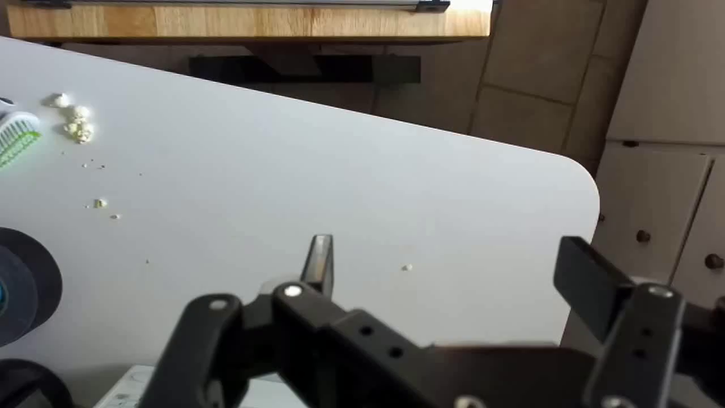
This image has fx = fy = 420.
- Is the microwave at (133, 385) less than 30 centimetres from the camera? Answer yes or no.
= no
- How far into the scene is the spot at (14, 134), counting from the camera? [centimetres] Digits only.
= 51.7
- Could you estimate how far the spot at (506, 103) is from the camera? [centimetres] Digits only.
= 132.6
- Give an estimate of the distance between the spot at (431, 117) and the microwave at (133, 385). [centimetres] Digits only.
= 107.5
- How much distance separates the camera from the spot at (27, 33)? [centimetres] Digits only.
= 51.9
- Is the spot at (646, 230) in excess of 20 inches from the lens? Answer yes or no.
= yes
